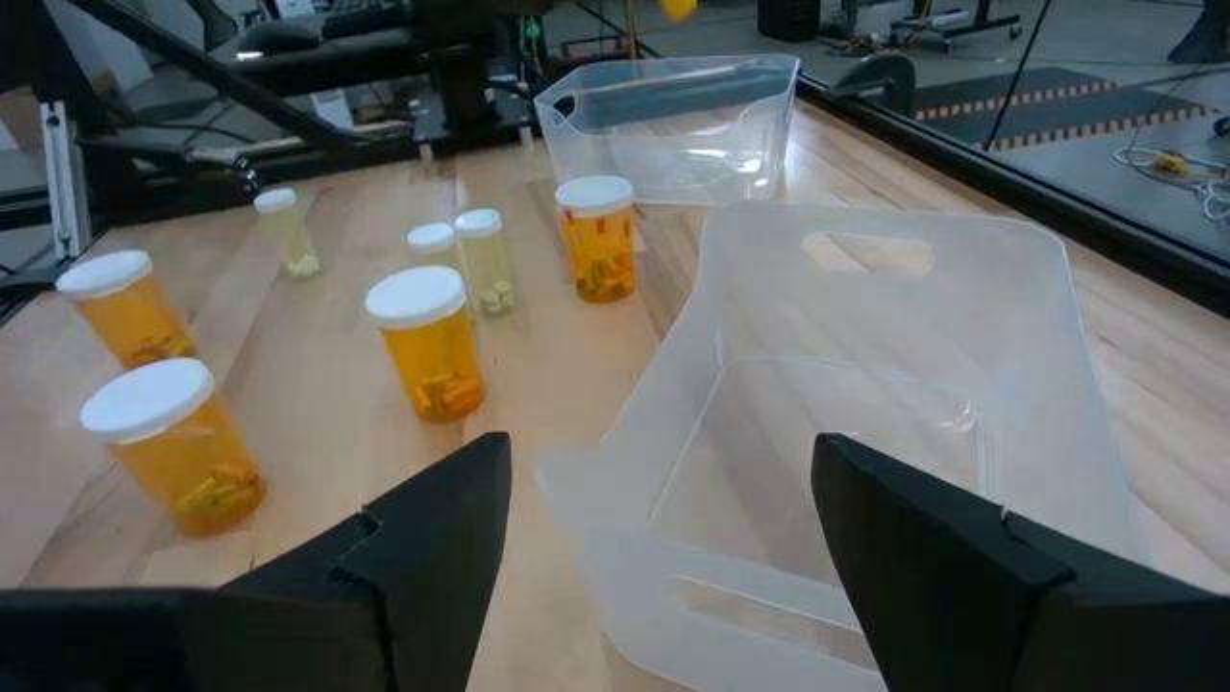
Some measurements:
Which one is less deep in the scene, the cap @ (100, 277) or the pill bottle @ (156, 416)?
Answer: pill bottle
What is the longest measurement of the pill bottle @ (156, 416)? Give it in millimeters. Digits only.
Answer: 74
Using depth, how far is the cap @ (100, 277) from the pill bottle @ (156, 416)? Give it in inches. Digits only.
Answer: 6.6
